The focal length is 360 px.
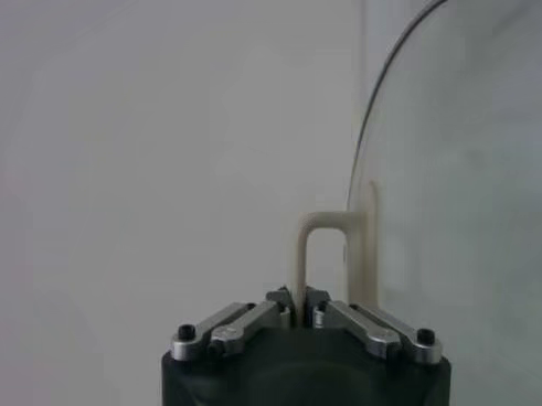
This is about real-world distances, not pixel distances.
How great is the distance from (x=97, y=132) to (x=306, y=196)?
0.321m

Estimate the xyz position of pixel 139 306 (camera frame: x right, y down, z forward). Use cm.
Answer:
(-19.4, 15.3, 54.2)

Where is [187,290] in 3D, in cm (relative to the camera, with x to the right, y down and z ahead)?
(-12.4, 13.0, 54.2)

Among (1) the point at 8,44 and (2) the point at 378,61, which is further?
(1) the point at 8,44

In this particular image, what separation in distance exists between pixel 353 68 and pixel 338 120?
0.265 feet

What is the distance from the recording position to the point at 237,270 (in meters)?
0.541

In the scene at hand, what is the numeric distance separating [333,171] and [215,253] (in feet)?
0.699

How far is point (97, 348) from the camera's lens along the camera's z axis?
54.3 cm

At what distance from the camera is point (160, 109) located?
538 mm

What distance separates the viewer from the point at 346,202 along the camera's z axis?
0.537 m

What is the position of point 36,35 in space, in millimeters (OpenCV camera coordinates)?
(-342, -244, 537)

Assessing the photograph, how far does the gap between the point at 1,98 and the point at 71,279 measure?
0.284 meters

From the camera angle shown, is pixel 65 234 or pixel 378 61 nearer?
pixel 378 61

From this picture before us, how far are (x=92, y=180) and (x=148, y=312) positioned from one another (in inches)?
8.35

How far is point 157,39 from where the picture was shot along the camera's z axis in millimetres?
536

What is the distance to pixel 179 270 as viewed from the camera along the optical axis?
1.776 ft

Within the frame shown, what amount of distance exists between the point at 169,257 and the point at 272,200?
0.174 meters

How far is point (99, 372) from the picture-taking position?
0.543 m

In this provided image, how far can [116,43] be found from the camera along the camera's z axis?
1.761 ft

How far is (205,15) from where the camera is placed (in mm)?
536

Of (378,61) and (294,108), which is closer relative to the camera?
(378,61)
